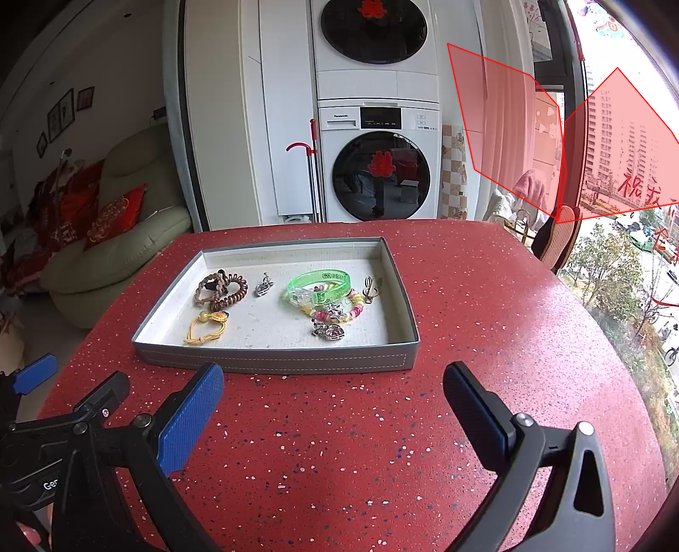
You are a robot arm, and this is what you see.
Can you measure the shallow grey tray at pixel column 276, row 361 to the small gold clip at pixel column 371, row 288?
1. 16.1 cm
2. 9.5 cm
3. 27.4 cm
1
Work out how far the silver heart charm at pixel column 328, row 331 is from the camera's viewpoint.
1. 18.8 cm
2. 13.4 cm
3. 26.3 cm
3
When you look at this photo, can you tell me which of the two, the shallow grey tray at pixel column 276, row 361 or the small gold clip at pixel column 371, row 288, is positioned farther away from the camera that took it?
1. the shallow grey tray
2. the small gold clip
2
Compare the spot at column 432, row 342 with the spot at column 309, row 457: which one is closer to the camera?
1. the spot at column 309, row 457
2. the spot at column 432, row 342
1
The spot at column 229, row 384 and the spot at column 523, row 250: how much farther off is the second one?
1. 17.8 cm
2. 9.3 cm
1
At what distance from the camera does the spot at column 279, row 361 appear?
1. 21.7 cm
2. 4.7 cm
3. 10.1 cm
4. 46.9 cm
1
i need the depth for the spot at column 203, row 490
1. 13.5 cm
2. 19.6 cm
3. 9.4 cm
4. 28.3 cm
1
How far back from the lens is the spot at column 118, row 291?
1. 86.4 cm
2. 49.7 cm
1
